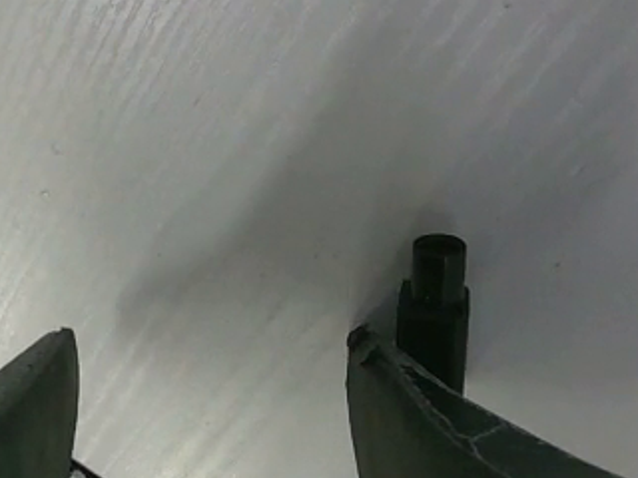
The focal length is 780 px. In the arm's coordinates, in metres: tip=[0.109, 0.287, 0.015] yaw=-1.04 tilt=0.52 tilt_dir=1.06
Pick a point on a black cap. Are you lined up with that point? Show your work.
Black cap: at (437, 295)
Going straight down, the gripper lands at: (222, 321)
Gap right in the image ≈ 0.040 m
Gap up in the image ≈ 0.016 m
Image right, in the arm's axes = (cos(yaw), sin(yaw)) = (cos(-1.04), sin(-1.04)) = (0.506, -0.862)
Image up, in the arm's axes = (-sin(yaw), cos(yaw)) = (0.862, 0.506)
Move = gap right · image right + gap up · image up = 0.040 · (0.506, -0.862) + 0.016 · (0.862, 0.506) = (0.034, -0.026) m
Goal = tip + move = (0.109, 0.287) + (0.034, -0.026) = (0.143, 0.261) m
Distance to move = √(0.034² + (-0.026)²) = 0.043 m
Lined up (within 0.02 m)? 0.043 ≥ 0.02, so no
